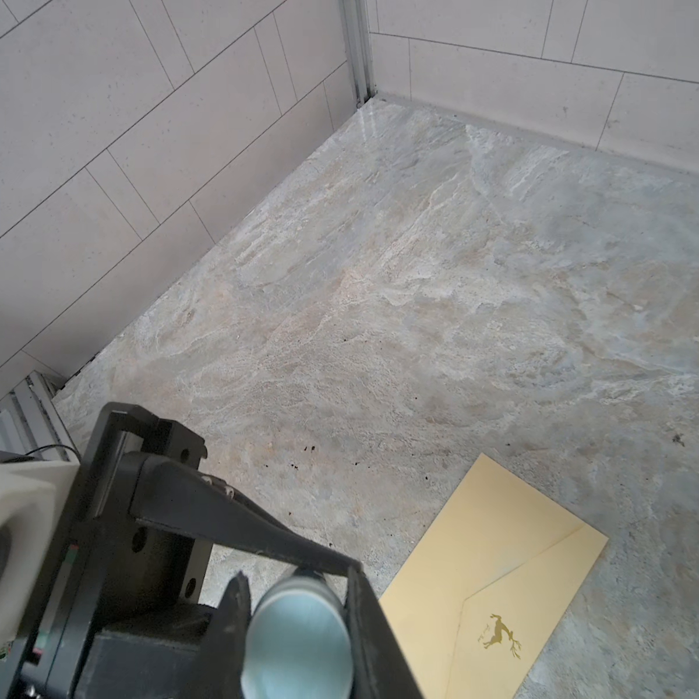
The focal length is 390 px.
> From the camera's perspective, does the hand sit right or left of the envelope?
Left
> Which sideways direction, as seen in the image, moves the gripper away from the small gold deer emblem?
Left
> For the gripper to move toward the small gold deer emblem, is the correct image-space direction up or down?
Down
